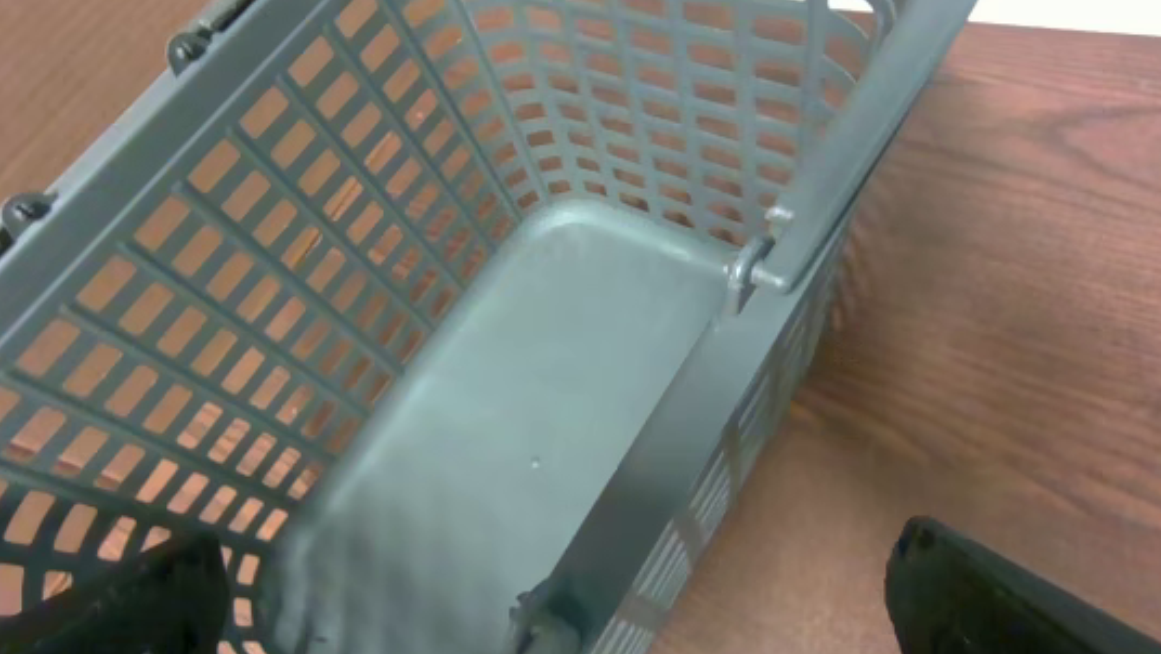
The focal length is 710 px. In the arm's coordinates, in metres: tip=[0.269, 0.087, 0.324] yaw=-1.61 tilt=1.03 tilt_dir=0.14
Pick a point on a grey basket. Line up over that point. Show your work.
Grey basket: at (232, 347)
Going straight down, the gripper lands at: (631, 620)
Gap right in the image ≈ -0.232 m
Gap up in the image ≈ 0.158 m
Image right, in the arm's axes = (cos(yaw), sin(yaw)) = (cos(-1.61), sin(-1.61)) = (-0.039, -0.999)
Image up, in the arm's axes = (-sin(yaw), cos(yaw)) = (0.999, -0.039)
Move = gap right × image right + gap up × image up = -0.232 × (-0.039, -0.999) + 0.158 × (0.999, -0.039) = (0.167, 0.226) m
Goal = tip + move = (0.269, 0.087) + (0.167, 0.226) = (0.436, 0.313) m
Distance to move = √(0.167² + 0.226²) = 0.281 m
Lined up before moving (within 0.02 m)? 0.281 ≥ 0.02, so no
